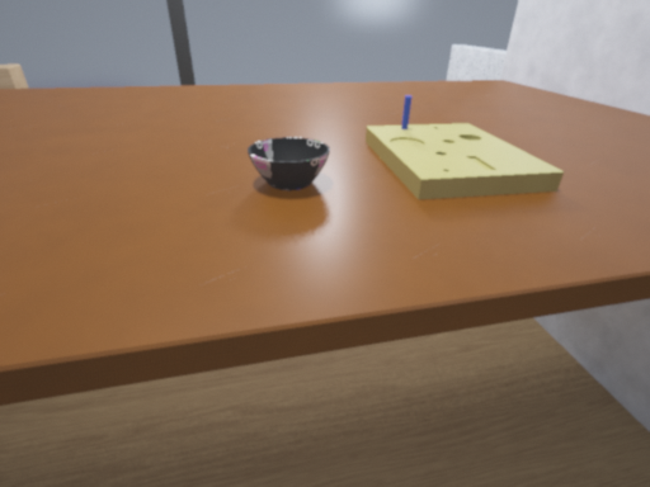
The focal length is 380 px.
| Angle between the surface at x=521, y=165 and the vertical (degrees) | 90 |
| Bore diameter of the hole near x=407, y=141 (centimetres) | 4.5 |
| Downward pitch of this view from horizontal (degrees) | 31 |
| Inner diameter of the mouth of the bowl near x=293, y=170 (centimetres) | 8.4 |
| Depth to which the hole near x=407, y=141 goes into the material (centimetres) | 0.3 |
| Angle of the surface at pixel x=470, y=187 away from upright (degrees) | 0 |
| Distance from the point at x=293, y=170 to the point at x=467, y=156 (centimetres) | 21.4 |
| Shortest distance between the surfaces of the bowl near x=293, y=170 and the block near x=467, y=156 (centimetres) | 8.5 |
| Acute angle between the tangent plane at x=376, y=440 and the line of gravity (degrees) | 90 |
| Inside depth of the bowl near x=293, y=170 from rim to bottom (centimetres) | 3.5 |
